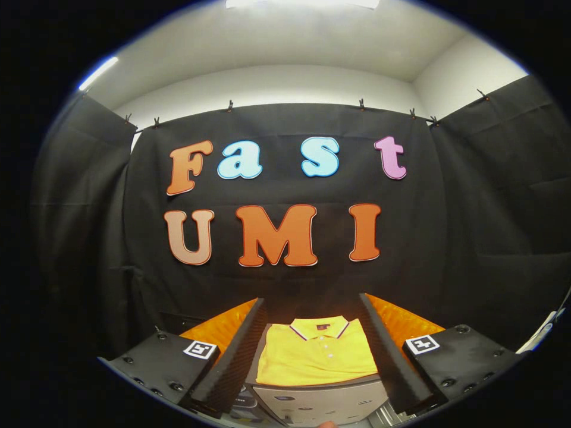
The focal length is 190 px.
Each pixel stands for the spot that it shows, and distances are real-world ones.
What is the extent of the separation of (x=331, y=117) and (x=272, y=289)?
1146mm

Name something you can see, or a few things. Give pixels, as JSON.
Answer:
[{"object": "smooth grey washing machine", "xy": [320, 401]}, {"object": "yellow knit-cloth polo shirt", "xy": [314, 356]}]

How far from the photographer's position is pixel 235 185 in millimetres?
942

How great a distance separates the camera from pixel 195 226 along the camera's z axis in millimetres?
926

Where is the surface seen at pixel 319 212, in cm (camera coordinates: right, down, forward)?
(16.0, -0.8, 90.8)

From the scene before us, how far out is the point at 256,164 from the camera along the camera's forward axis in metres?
0.955

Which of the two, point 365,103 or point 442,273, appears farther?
point 365,103

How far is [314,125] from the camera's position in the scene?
38.62 inches

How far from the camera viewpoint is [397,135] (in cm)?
95.2

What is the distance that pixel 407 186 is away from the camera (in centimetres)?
90.7

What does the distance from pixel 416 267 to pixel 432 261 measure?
0.129 meters

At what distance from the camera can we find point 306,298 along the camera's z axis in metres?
0.875

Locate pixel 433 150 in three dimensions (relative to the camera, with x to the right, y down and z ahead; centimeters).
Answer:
(95.3, -49.9, 90.7)

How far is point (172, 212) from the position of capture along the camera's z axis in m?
0.937

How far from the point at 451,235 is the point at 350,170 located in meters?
0.777

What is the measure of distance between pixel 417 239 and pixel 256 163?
3.261ft

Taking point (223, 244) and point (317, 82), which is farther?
point (317, 82)
